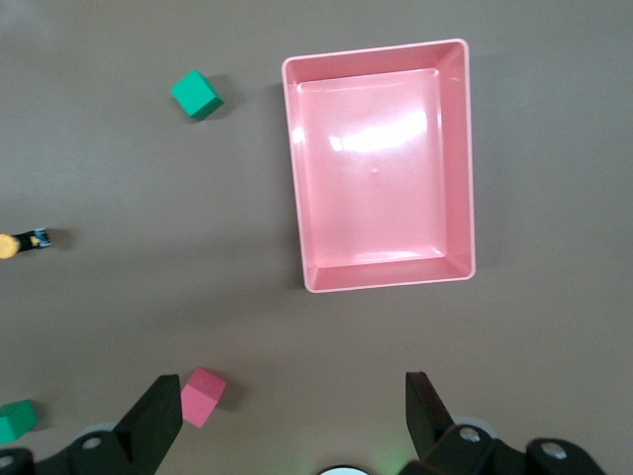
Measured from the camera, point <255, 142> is 61.1 cm away.
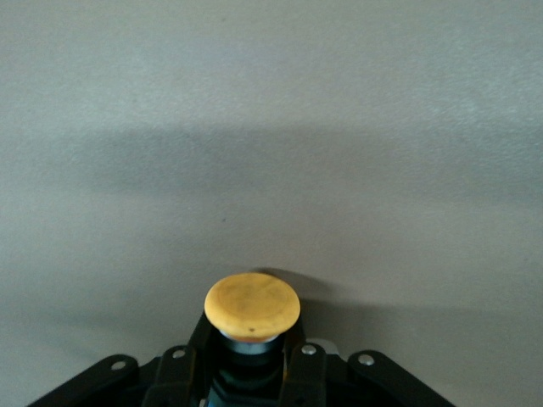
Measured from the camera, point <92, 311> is 18.0 cm away.
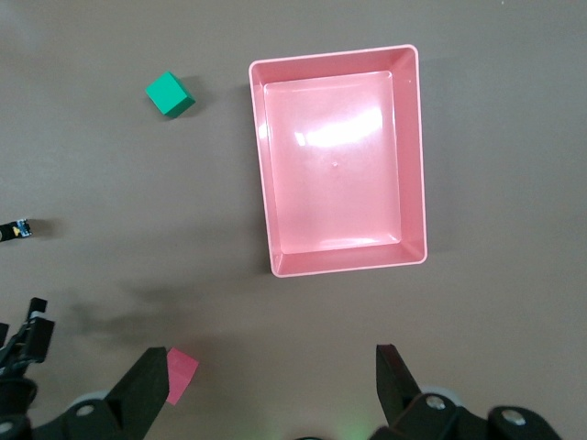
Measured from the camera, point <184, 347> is 67.9 cm away.
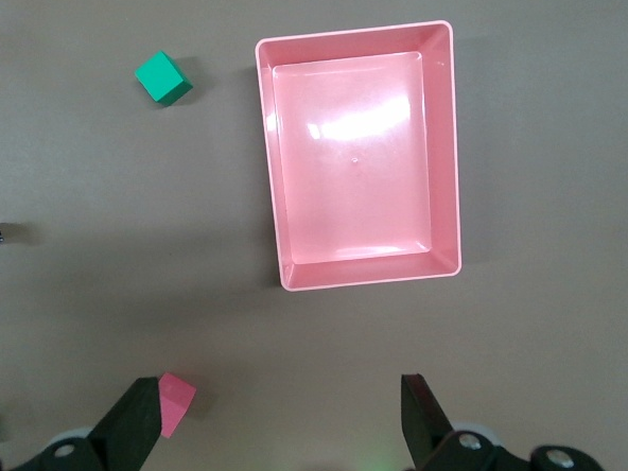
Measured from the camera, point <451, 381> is 68.1 cm away.
